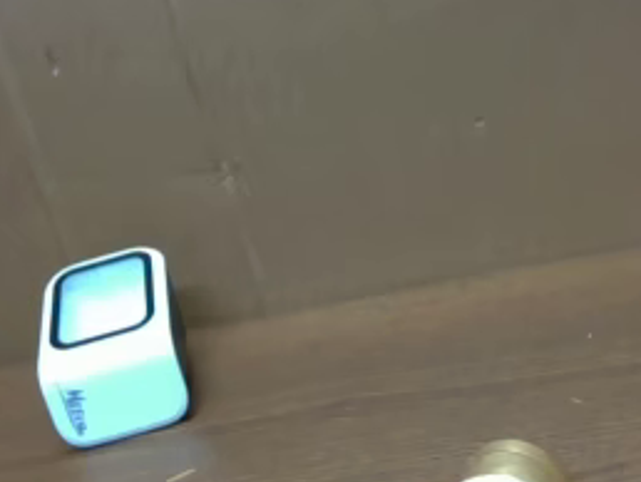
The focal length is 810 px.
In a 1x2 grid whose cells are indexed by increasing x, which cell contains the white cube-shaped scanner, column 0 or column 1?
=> column 0
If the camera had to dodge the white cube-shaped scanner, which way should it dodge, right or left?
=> right
